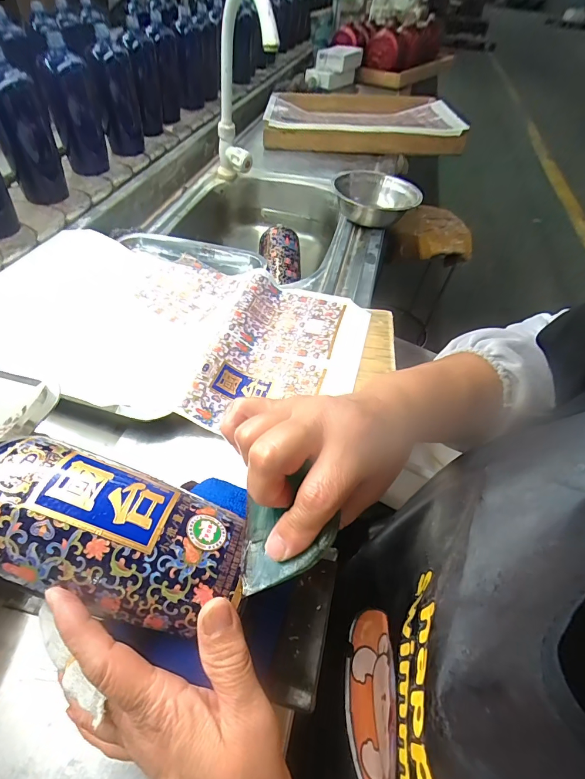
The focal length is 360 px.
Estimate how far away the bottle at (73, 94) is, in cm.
70.9
